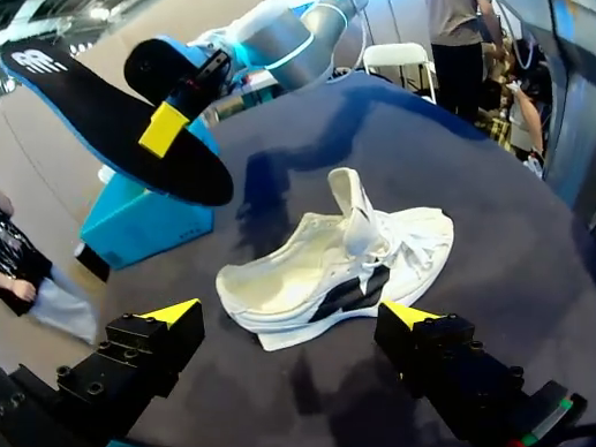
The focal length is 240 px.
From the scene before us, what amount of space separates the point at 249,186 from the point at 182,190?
38.6cm

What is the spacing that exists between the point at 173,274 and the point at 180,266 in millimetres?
21

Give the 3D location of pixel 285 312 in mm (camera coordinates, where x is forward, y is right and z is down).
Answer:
(224, -12, 86)

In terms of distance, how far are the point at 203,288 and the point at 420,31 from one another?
2.577m

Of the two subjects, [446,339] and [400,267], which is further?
[400,267]

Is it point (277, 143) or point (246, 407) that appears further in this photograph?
point (277, 143)

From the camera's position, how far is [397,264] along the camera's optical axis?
24.3cm

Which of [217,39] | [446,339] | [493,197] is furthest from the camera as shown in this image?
[493,197]

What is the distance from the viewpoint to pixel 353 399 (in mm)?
211

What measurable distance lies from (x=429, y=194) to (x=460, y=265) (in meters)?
0.141

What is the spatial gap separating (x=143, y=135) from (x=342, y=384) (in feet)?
0.989

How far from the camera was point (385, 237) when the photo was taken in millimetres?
228

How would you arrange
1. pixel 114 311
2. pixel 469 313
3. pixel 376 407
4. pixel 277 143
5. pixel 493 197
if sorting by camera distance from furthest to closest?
pixel 277 143
pixel 114 311
pixel 493 197
pixel 469 313
pixel 376 407

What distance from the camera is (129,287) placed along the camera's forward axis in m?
0.426

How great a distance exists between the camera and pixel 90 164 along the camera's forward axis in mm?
1554

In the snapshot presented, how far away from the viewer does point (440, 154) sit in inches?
16.35

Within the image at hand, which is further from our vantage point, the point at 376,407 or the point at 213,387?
the point at 213,387

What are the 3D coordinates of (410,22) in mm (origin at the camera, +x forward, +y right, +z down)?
(1468, 1055, -1808)

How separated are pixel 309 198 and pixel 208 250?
212 mm

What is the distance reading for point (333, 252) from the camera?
0.901ft

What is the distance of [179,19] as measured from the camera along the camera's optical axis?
1.448 meters

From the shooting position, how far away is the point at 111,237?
0.406 m

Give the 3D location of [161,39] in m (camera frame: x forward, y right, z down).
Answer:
(0.159, -0.133, -0.179)
